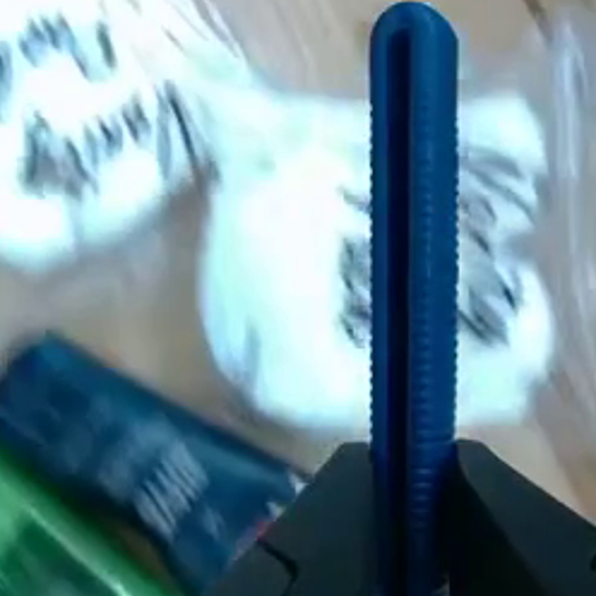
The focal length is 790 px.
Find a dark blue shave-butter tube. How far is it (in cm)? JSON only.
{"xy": [142, 465], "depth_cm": 16.6}
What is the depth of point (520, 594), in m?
0.071
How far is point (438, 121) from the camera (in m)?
0.093
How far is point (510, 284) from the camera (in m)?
0.167
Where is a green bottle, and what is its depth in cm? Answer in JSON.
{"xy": [20, 573], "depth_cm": 16.3}
